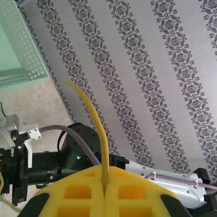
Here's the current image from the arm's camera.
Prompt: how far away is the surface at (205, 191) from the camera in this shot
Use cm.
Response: 38.2 cm.

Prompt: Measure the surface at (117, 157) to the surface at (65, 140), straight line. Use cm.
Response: 13.4 cm.

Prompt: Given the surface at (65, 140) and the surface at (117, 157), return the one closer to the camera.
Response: The surface at (65, 140).

